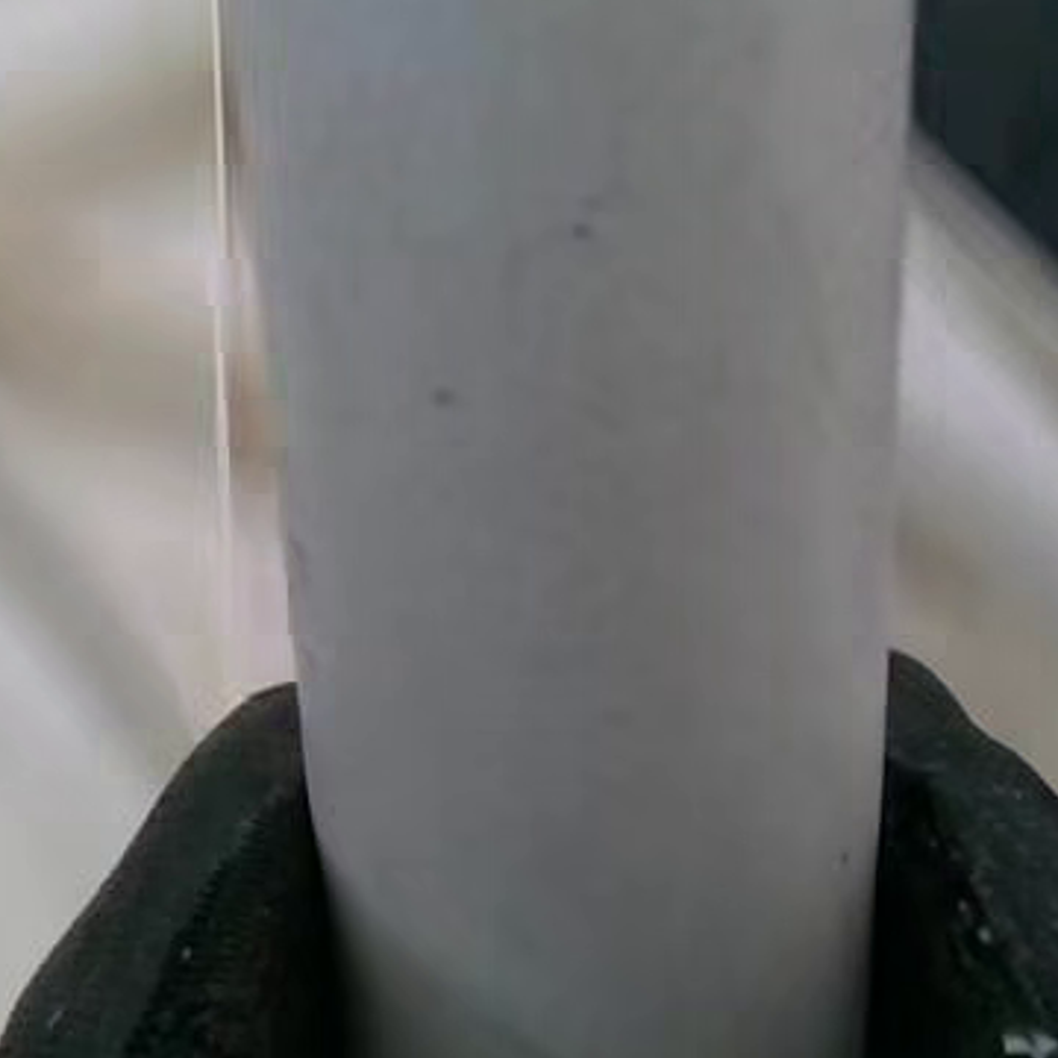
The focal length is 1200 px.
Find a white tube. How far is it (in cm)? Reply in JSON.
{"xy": [565, 154], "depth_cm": 5.6}
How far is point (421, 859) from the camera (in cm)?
6.6
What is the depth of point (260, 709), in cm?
7.9
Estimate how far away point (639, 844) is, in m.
0.062
